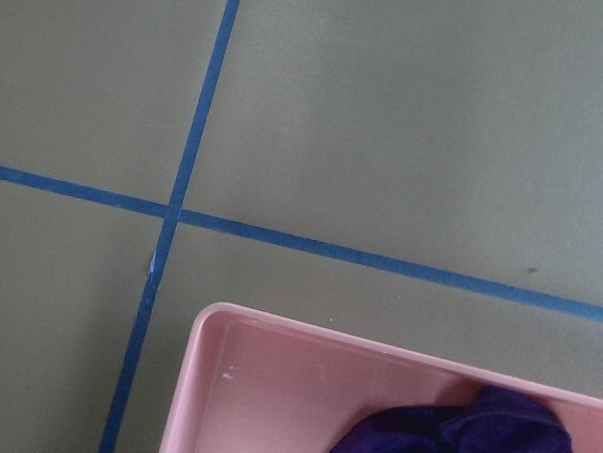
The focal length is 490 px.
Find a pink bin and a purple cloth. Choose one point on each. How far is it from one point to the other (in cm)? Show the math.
Pink bin: at (270, 383), depth ~ 33.5 cm
Purple cloth: at (502, 421), depth ~ 30.8 cm
Offset across the image ~ 14.6 cm
Depth offset = 33.5 - 30.8 = 2.7 cm
Straight-line distance = sqrt(offset across the image**2 + depth offset**2) = sqrt(14.6**2 + 2.7**2) = 14.8 cm
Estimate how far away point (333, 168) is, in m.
0.37
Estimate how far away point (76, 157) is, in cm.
37.0
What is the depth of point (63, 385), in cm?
33.6
